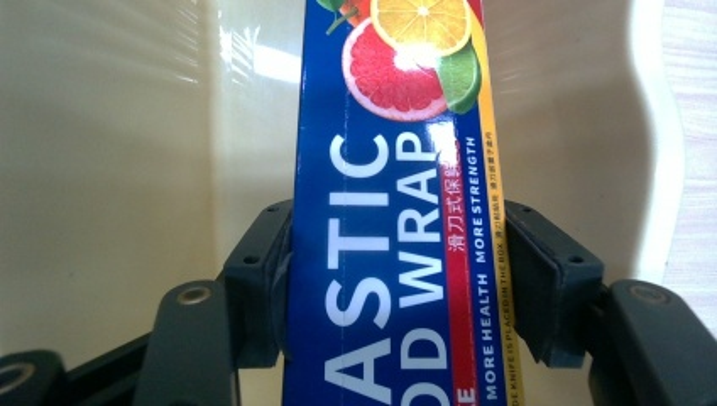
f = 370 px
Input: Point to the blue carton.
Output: (398, 254)
